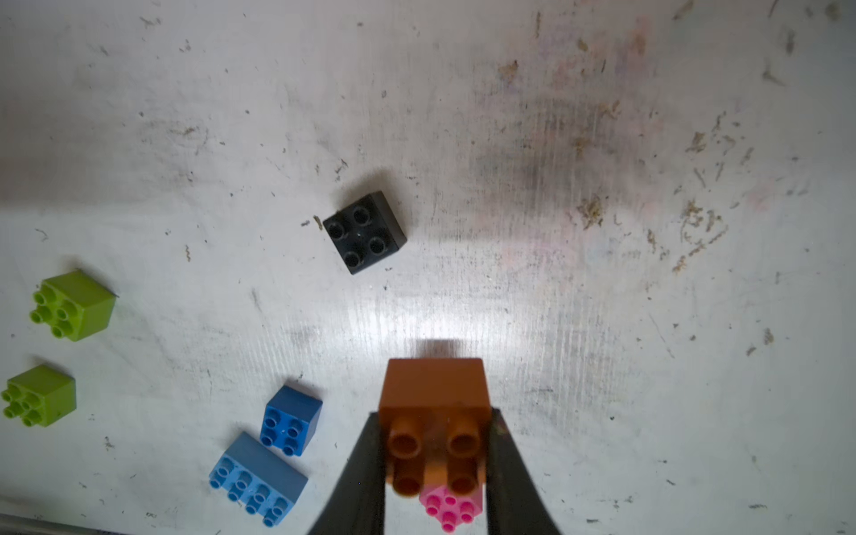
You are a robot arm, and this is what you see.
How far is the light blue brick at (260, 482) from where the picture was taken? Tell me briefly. The distance between the lens and the light blue brick at (260, 482) is 0.223 m.
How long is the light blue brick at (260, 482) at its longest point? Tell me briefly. Taking its longest dimension, the light blue brick at (260, 482) measures about 0.063 m.
